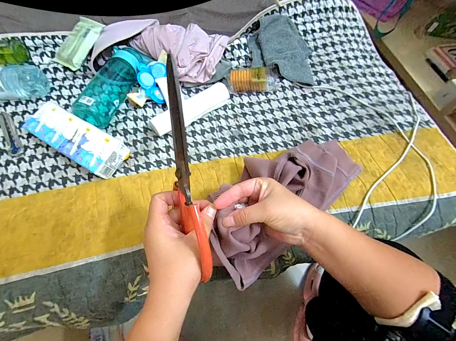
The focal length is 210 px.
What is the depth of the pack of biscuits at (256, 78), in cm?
51.8
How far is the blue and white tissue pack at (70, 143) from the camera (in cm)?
41.4
